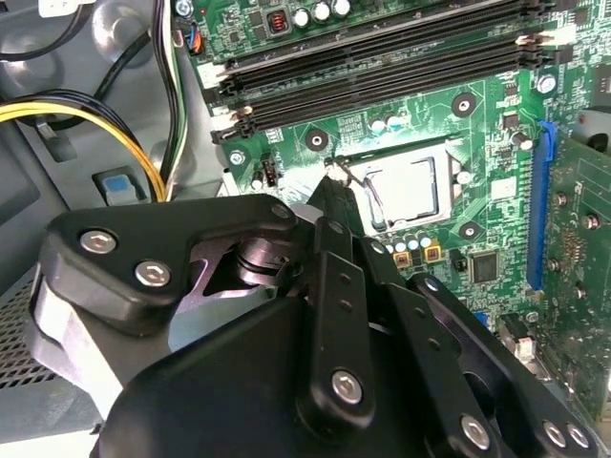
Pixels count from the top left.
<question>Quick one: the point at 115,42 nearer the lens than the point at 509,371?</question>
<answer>No.</answer>
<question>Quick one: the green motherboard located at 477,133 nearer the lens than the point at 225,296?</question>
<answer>No.</answer>
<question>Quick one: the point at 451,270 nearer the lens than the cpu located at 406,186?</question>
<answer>No.</answer>
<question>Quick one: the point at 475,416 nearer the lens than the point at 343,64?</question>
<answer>Yes.</answer>
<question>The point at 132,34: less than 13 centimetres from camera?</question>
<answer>No.</answer>
